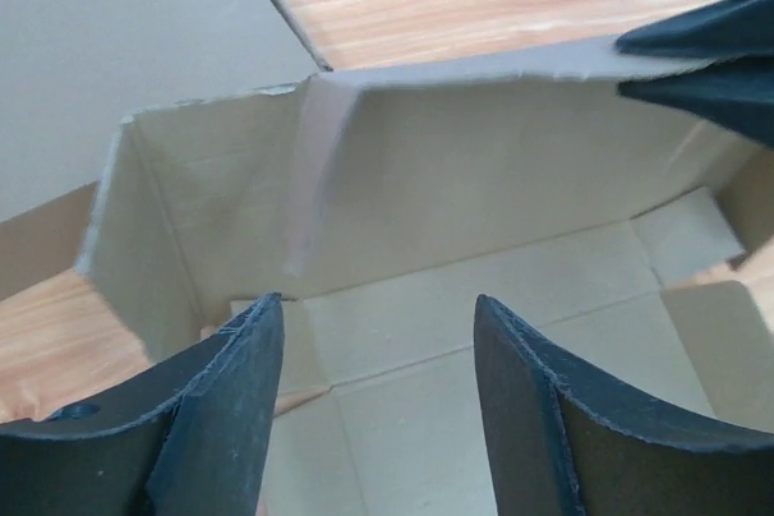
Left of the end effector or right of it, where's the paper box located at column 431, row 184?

right

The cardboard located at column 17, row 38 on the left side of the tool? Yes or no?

Yes

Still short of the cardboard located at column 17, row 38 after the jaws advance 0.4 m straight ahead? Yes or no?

No

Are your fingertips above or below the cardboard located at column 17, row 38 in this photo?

Below

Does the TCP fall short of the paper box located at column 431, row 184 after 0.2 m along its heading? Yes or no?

No

